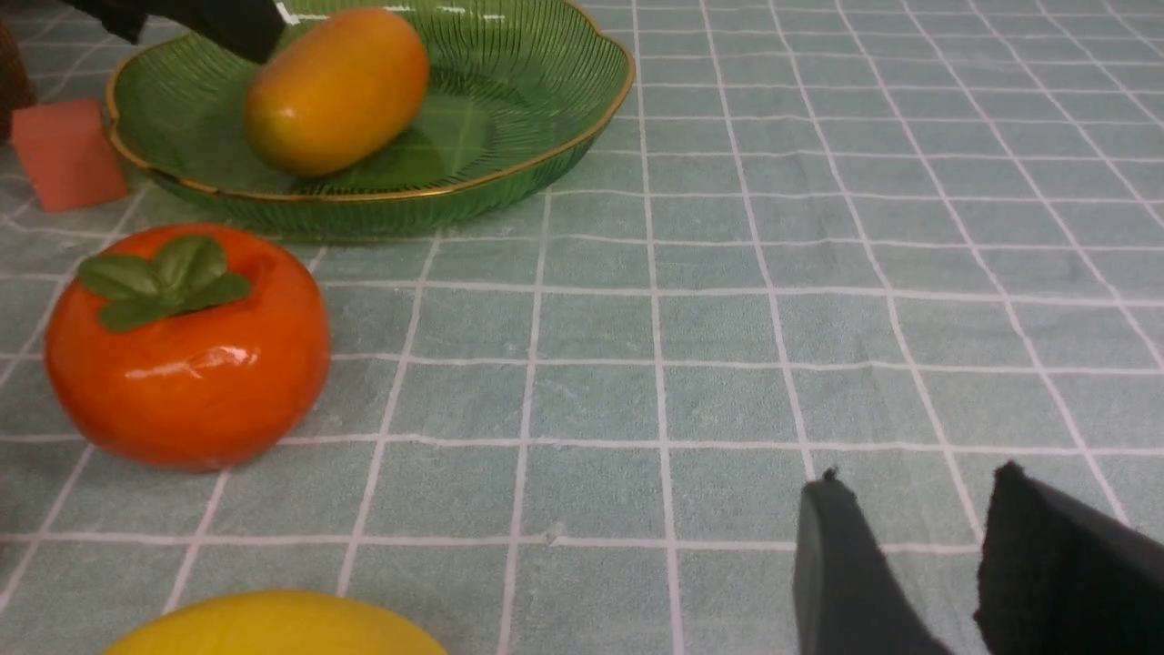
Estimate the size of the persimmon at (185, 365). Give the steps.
Physical size ≈ 8.1 cm
Edges: (176, 466), (199, 224)
Apparent size = √((199 - 176)² + (466 - 224)²) = 243 px
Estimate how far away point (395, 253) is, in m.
0.362
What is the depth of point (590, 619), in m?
0.235
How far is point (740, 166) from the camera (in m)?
0.424
